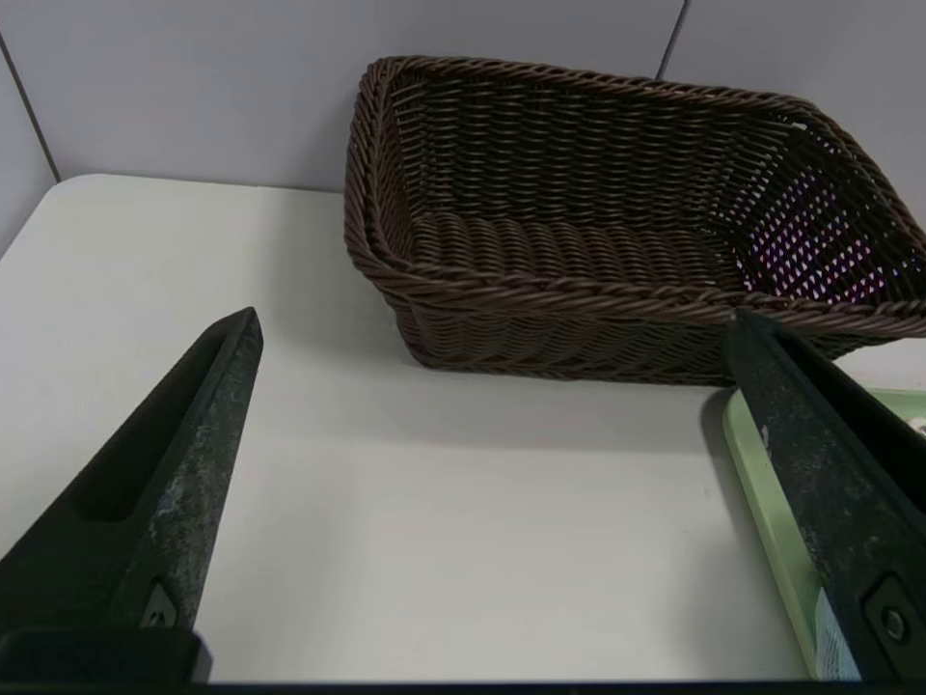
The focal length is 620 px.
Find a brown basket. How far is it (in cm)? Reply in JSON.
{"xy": [645, 232], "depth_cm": 43.9}
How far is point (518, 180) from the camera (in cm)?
41.9
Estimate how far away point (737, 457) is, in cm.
32.8
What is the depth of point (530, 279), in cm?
26.8
